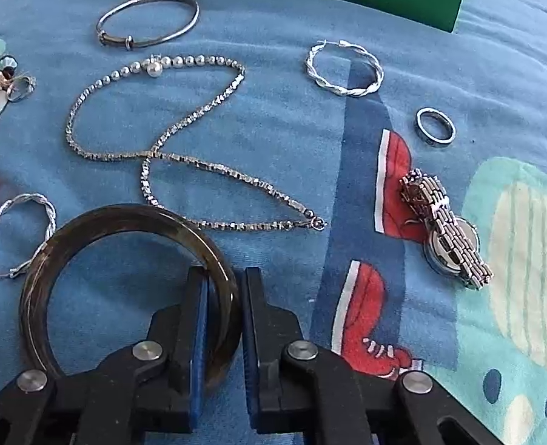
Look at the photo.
Operator: Pick the farther one: the point at [62, 132] or the point at [425, 43]. Return JSON.
Robot: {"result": "point at [425, 43]"}
Operator: Let me know how far beyond the point at [270, 337] the point at [200, 257] sits along the viewing direction. Give it in cm. Return JSON.
Robot: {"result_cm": 3.5}
Operator: Which is nearer to us in this shot, the point at [375, 255] or the point at [416, 44]? Return JSON.
Robot: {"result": "point at [375, 255]"}
Operator: What depth does the camera see the point at [278, 8] at? Give it in cm. Return JSON.
Robot: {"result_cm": 20.6}
